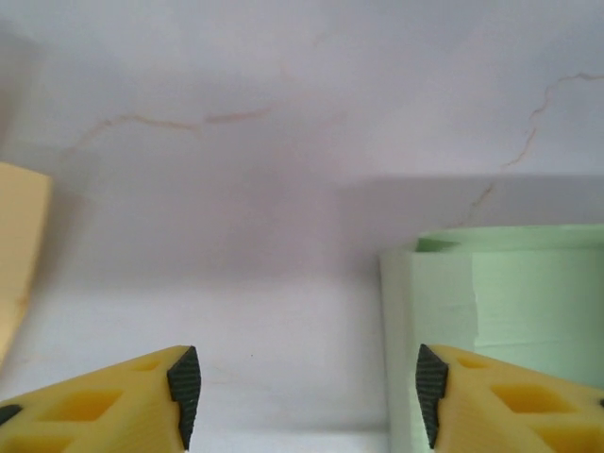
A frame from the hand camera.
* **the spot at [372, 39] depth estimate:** 19 cm
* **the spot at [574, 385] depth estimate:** 7 cm
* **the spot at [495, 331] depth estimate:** 18 cm
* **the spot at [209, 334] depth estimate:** 16 cm
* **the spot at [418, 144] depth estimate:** 19 cm
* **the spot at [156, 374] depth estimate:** 7 cm
